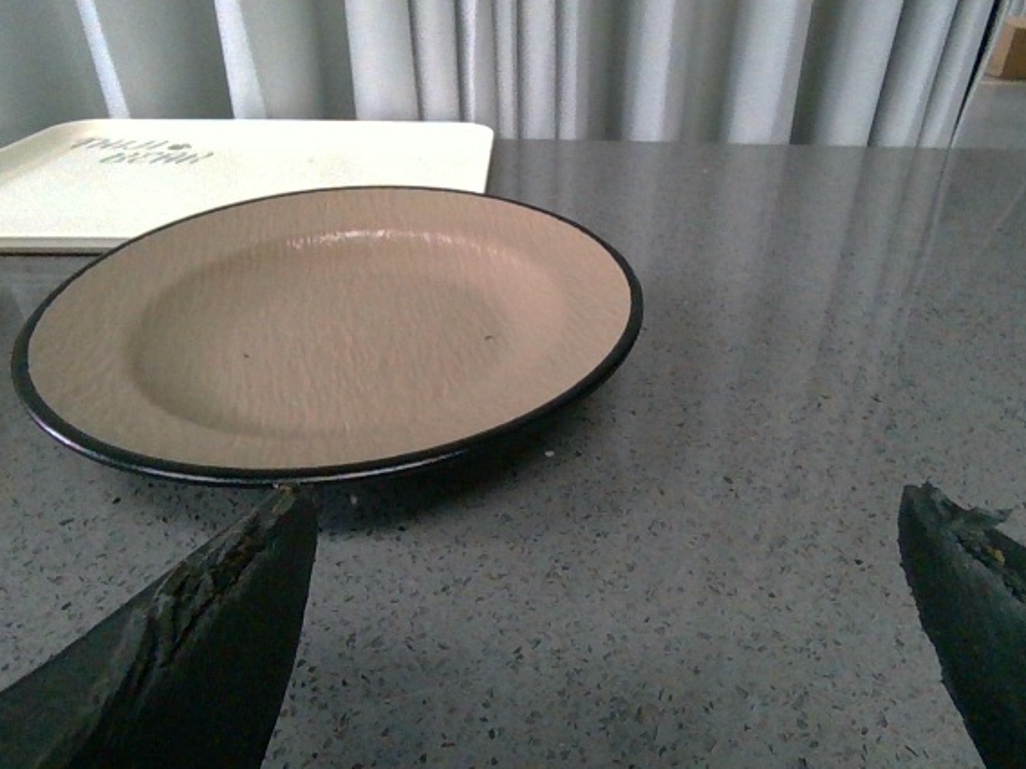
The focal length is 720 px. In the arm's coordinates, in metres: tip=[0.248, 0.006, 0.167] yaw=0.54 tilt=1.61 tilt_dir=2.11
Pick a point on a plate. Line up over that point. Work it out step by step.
Plate: pixel (64, 399)
Where the gripper would land: below the picture
Gap right in the picture ≈ -0.152 m
Gap up in the picture ≈ 0.105 m
Picture right, in the arm's axes = (cos(yaw), sin(yaw)) = (cos(0.54), sin(0.54)) = (0.858, 0.514)
Picture up, in the arm's axes = (-sin(yaw), cos(yaw)) = (-0.514, 0.858)
Move = gap right × picture right + gap up × picture up = -0.152 × (0.858, 0.514) + 0.105 × (-0.514, 0.858) = (-0.184, 0.012) m
Target = tip + move = (0.248, 0.006) + (-0.184, 0.012) = (0.064, 0.018) m
Length of the move = √((-0.184)² + 0.012²) = 0.184 m
Lined up to begin with (within 0.02 m)? 0.184 ≥ 0.02, so no
